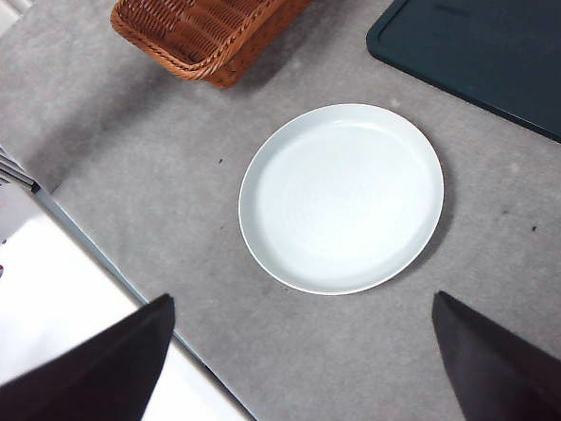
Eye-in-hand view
### What is the depth gap between the gripper fingertips and the white plate at pixel (341, 195), along the approach direction only? Tell me briefly.
Roughly 0.266 m.

### Which direction, left or right, aligns the end effector with the white plate at pixel (341, 195)? Tell me briefly.
Easy: right.

